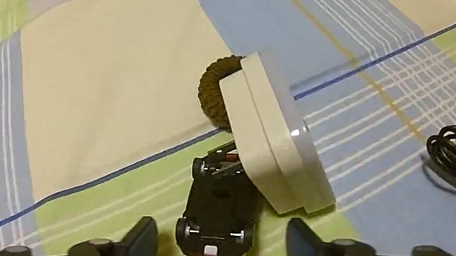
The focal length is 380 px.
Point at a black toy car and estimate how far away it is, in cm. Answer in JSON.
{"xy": [217, 223], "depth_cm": 15.6}
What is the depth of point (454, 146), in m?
0.17
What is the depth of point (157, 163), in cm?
20.3
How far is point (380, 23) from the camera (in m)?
0.26
